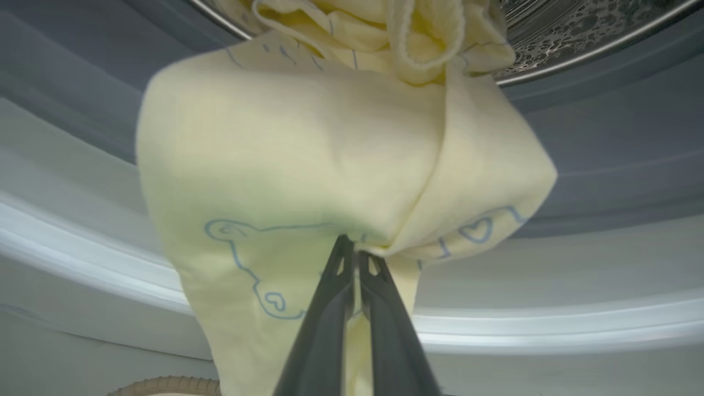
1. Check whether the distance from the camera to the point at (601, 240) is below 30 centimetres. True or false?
True
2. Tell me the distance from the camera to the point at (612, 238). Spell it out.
Twelve centimetres
